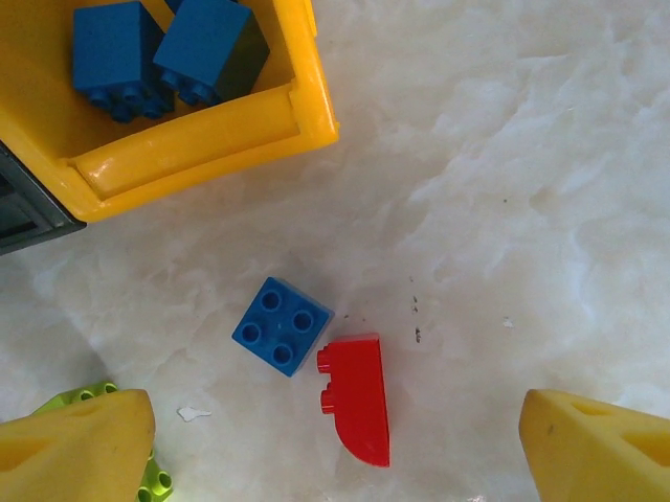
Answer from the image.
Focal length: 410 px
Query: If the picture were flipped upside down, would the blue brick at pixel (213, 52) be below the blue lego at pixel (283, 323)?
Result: yes
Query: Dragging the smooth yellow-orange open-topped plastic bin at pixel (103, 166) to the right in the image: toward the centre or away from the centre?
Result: toward the centre
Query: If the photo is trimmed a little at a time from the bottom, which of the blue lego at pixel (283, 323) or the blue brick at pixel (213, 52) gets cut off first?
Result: the blue lego
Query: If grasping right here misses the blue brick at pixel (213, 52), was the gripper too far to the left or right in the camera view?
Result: right
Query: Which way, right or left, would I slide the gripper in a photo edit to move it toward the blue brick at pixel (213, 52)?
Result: left
